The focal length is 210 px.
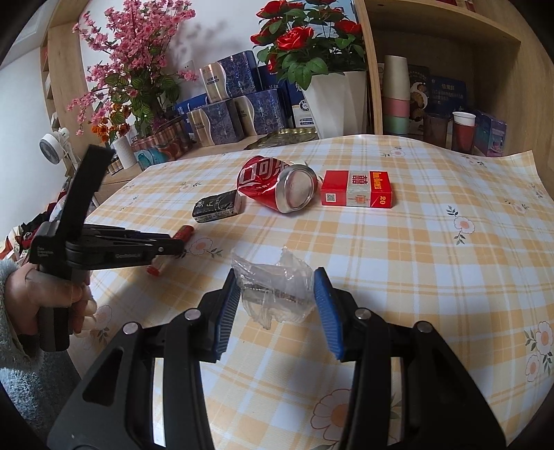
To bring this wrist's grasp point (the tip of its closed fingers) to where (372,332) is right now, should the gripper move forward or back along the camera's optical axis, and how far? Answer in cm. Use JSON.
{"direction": "back", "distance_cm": 6.3}

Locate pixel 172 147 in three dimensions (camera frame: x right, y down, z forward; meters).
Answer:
(-0.425, -0.301, 0.750)

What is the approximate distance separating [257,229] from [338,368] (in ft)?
0.58

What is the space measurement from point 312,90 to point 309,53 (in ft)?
0.31

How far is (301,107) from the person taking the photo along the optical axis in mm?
673

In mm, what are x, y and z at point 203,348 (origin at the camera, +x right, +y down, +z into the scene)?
(-27, 47, 65)

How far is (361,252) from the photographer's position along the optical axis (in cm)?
19.4

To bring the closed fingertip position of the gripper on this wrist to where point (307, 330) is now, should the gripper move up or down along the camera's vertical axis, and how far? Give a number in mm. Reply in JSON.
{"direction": "down", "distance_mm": 45}

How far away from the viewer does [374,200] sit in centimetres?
23.7

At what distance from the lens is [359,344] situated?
65mm

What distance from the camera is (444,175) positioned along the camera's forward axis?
0.880 feet

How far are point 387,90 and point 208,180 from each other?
1.438 feet

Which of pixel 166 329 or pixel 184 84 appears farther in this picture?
pixel 184 84

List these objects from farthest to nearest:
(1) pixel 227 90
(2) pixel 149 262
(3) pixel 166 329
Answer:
1. (1) pixel 227 90
2. (2) pixel 149 262
3. (3) pixel 166 329

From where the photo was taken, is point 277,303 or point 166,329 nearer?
point 166,329

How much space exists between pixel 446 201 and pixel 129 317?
1.356 ft

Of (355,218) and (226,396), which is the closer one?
(226,396)

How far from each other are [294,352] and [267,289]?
56 mm

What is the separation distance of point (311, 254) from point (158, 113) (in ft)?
3.67

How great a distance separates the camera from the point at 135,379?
1.64 inches

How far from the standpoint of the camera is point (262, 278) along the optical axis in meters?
0.12

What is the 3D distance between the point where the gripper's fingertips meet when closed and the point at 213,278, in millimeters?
102

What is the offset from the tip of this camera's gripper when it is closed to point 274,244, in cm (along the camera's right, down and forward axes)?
(-0.4, -1.3, 9.9)

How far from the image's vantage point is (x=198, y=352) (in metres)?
0.07

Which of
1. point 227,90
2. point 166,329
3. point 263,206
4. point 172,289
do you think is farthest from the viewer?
point 227,90

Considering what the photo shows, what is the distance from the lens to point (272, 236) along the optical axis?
0.24m

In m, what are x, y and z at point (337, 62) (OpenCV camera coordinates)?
(0.123, -0.331, 0.337)
